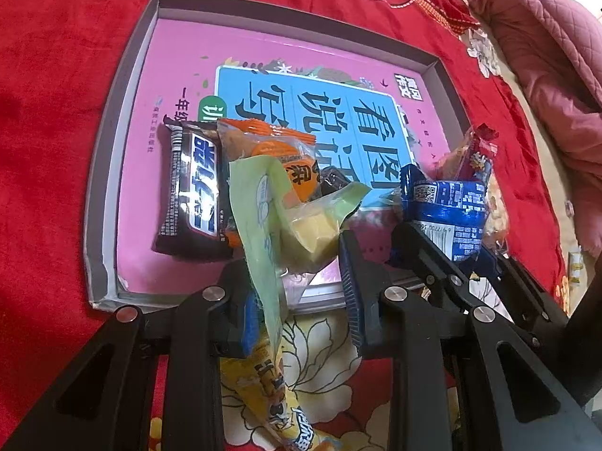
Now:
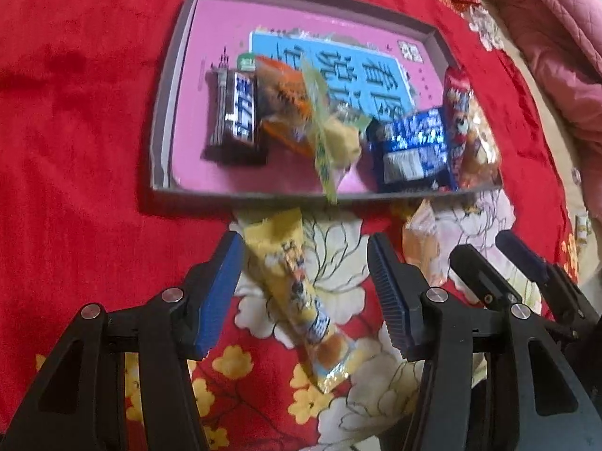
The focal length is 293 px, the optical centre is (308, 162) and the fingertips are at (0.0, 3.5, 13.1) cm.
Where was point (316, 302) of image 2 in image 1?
[299, 415]
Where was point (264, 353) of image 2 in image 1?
out of view
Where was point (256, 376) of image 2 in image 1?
out of view
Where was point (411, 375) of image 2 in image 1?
out of view
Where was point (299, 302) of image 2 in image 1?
[279, 423]
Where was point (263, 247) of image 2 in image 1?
[234, 370]
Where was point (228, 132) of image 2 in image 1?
[183, 218]
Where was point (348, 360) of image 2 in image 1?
out of view
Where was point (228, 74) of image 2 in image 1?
[185, 133]
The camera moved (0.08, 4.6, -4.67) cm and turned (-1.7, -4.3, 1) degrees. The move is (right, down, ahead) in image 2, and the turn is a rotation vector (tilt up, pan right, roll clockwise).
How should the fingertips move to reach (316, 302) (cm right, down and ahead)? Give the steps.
Match in image 1: (299, 415)
Lens distortion: too large to triangulate
Depth by eye ≈ 16.0 cm
Right of the camera ≈ 0.5 cm
Down from the camera ≈ 8.3 cm
From the fingertips = (right, down, depth) - fingertips = (0.5, 8.3, 16.0) - (0.0, 3.5, 13.1) = (0.5, 4.8, 2.9) cm
Between the fingers? no
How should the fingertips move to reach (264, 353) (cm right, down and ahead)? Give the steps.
Match in image 1: out of view, so can't triangulate
Depth by eye ≈ 15.0 cm
Right of the camera ≈ -2.6 cm
Down from the camera ≈ 11.6 cm
From the fingertips = (right, down, depth) - fingertips = (-2.6, 11.6, 15.0) - (0.0, 3.5, 13.1) = (-2.6, 8.1, 1.9) cm
Between the fingers? no
